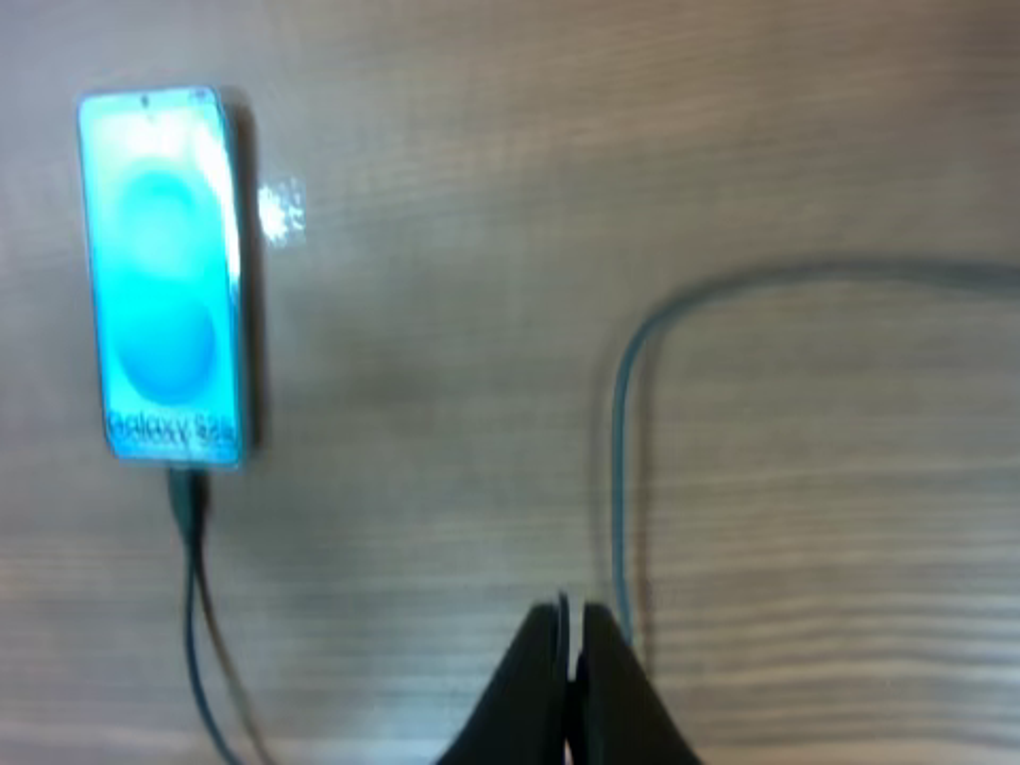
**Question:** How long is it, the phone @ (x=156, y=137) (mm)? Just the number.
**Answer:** 147

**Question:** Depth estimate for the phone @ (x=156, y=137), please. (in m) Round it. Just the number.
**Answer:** 0.27

